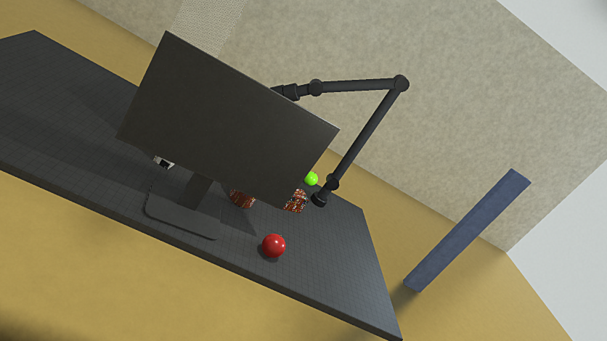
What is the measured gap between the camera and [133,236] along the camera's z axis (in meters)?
2.116

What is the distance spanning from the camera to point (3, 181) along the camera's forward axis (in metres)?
1.924

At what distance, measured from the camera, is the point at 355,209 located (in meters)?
1.893

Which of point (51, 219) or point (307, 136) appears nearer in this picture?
point (307, 136)

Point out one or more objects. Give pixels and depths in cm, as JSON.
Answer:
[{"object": "monitor", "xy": [218, 135], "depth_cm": 104.7}]

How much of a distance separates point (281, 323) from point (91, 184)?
1.509m

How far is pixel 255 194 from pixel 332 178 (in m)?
0.539

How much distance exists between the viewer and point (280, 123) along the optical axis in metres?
1.055

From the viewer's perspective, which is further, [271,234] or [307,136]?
[271,234]

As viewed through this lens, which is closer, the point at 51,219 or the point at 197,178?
the point at 197,178

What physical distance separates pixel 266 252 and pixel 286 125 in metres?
0.391

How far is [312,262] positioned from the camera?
1.331 m

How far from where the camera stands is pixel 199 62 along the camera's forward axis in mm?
941

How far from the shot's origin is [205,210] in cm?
120.7

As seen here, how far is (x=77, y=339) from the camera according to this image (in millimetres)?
1544

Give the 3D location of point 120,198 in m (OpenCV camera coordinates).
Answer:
(-0.483, 0.074, 1.054)

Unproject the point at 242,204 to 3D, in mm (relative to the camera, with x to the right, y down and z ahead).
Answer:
(-206, 113, 1333)

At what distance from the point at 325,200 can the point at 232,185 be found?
2.087 feet
